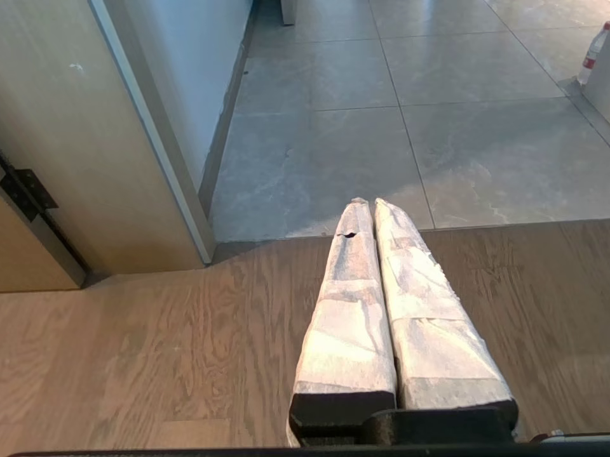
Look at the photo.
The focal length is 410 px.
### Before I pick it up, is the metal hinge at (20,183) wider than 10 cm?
no

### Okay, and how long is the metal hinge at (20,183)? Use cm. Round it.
In the real world, the longest dimension of the metal hinge at (20,183) is about 9 cm.

